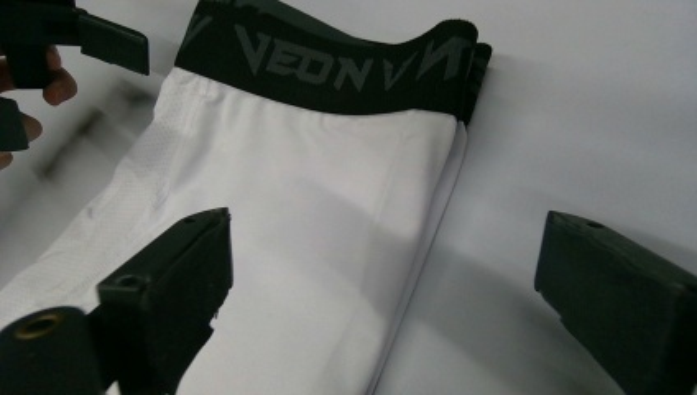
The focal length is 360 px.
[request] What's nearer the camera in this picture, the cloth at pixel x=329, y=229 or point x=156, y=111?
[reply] The cloth at pixel x=329, y=229.
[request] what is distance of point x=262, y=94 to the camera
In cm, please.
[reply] Around 16.5 cm.
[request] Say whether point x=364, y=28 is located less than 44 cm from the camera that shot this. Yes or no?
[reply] Yes.
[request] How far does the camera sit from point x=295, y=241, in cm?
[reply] Around 15.3 cm.
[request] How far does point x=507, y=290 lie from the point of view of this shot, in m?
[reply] Around 0.115 m.
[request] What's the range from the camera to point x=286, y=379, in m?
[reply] Around 0.131 m.
